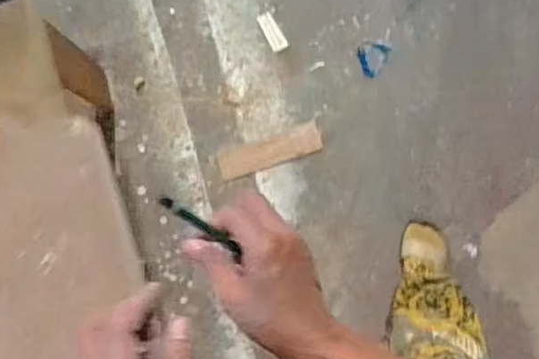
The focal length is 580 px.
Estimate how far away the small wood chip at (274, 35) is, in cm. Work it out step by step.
Edges: (261, 13), (282, 51)
Actual size ~ 8.7 cm
Size in the image = sqrt((282 - 261)**2 + (51 - 13)**2) = 43 px
Depth = focal length * actual size / size in the image = 580 * 8.7 / 43 = 117.3 cm
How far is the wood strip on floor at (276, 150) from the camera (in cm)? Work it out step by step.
Edges: (217, 168), (321, 134)
Actual size ~ 21.9 cm
Size in the image = sqrt((321 - 217)**2 + (168 - 134)**2) = 109 px
Depth = focal length * actual size / size in the image = 580 * 21.9 / 109 = 116.5 cm
